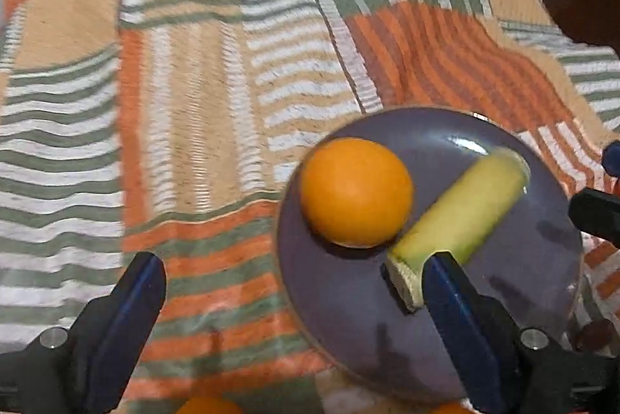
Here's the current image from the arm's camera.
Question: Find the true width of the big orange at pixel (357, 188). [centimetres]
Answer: 6.3 centimetres.

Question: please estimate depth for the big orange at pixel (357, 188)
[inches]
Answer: 8.1 inches.

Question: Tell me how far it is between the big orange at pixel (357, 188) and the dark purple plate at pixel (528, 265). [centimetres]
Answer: 12.4 centimetres.

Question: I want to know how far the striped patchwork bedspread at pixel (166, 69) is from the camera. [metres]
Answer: 0.317 metres.

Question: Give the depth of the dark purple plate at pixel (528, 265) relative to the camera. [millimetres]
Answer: 210 millimetres.

